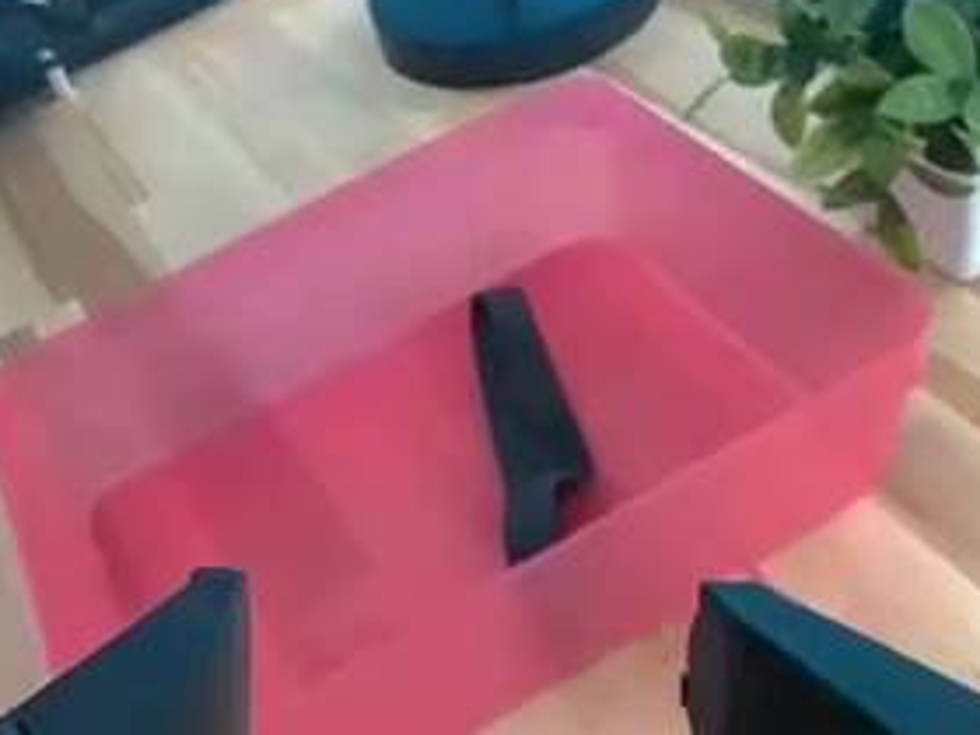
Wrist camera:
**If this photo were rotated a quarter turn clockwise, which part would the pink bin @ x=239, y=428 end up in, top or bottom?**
Top.

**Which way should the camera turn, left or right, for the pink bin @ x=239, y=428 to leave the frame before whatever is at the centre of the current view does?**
Right.

